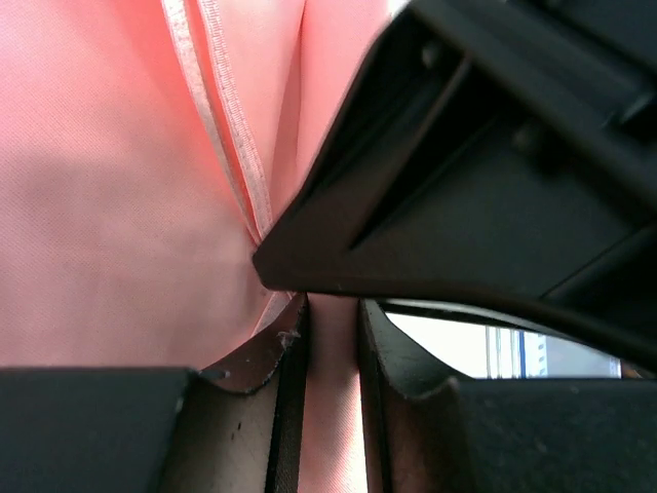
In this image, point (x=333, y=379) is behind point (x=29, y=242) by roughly 4 centimeters.
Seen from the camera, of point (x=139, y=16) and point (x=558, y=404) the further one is point (x=139, y=16).
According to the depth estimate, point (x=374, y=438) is 9 centimeters from the camera.
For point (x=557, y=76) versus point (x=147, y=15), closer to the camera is point (x=557, y=76).
